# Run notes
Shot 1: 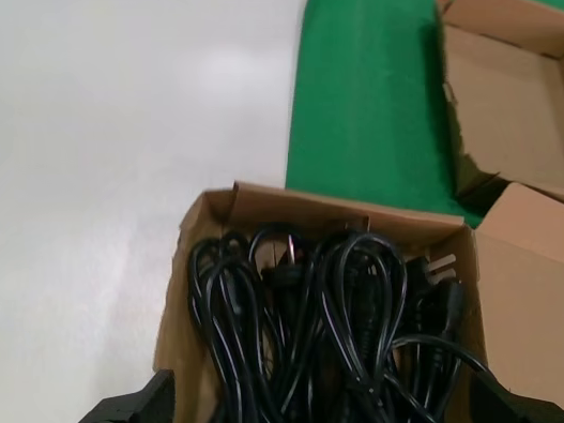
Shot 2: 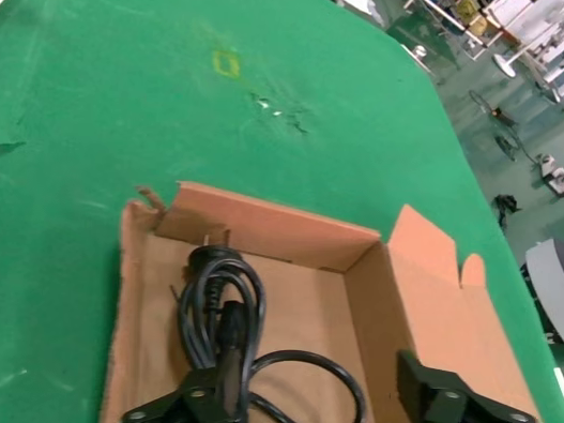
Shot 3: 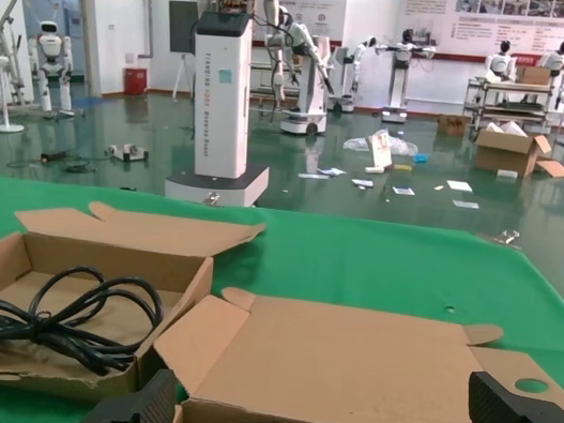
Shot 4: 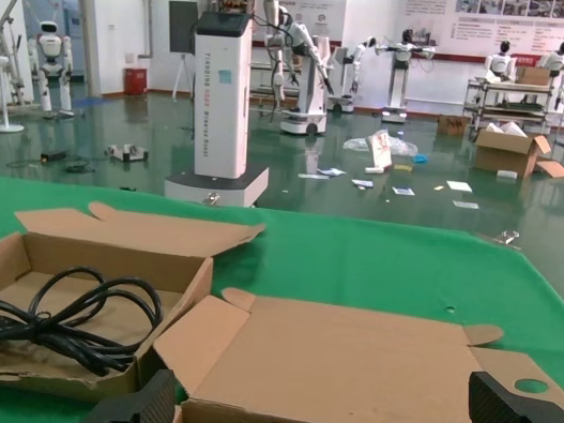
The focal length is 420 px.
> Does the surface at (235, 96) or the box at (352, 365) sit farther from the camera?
the surface at (235, 96)
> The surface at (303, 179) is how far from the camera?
3754 mm
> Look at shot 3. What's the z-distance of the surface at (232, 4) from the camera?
2506 mm
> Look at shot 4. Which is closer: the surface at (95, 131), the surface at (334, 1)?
the surface at (95, 131)
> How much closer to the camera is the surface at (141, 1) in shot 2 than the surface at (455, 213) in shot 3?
2733 mm
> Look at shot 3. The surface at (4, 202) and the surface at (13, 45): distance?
5410 mm
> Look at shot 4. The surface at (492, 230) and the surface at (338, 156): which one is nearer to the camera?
the surface at (492, 230)
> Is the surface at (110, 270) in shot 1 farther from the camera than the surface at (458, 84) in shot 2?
no
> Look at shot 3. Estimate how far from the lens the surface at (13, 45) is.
4993 mm
